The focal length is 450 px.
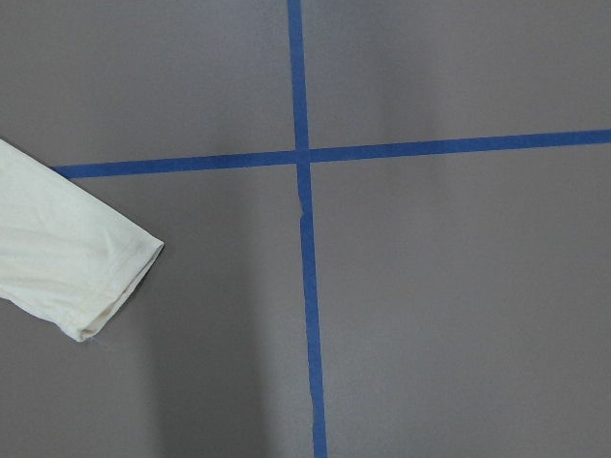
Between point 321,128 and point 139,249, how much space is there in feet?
0.53

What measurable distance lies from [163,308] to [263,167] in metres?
0.13

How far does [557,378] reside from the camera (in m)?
0.33

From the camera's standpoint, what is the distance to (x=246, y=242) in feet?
1.10

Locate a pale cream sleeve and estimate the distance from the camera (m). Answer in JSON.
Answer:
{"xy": [55, 243], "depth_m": 0.337}

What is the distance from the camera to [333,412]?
337 millimetres

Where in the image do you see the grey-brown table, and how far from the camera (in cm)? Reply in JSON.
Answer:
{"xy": [463, 307], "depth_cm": 33.2}

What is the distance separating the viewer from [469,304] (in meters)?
0.33

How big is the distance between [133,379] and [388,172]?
9.73 inches

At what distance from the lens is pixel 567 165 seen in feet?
1.07

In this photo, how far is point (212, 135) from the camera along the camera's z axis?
33.3 cm

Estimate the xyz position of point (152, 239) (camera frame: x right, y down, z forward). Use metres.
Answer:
(-0.114, 0.008, 0.335)

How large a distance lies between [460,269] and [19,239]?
1.085 feet

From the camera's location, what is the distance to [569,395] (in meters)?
0.33

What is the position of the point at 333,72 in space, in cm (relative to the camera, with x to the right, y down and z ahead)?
(2.1, -11.5, 32.9)

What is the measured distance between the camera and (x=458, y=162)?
1.078ft
